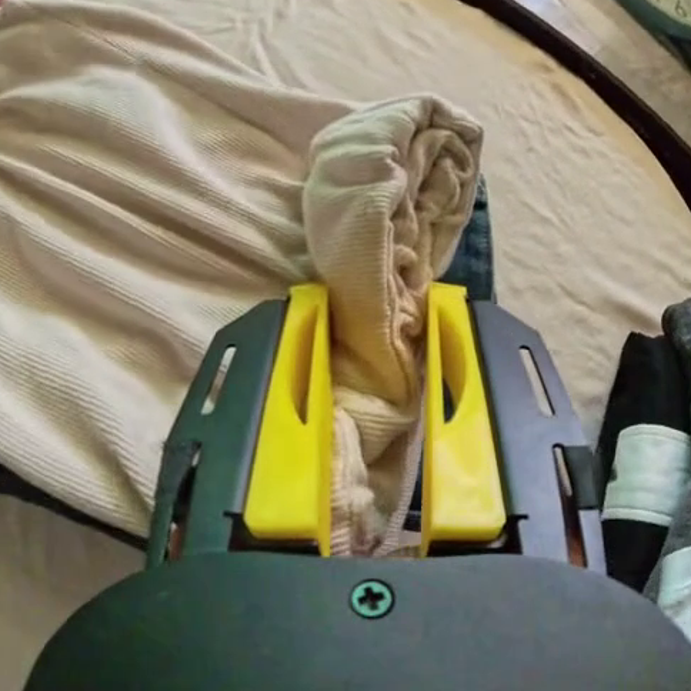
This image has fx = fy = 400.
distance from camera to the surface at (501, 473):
7.0 centimeters
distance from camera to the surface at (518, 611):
4.6 centimeters
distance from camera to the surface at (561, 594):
4.6 centimeters
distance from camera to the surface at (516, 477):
6.8 centimeters
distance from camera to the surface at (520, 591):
4.8 centimeters
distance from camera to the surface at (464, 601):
4.8 centimeters
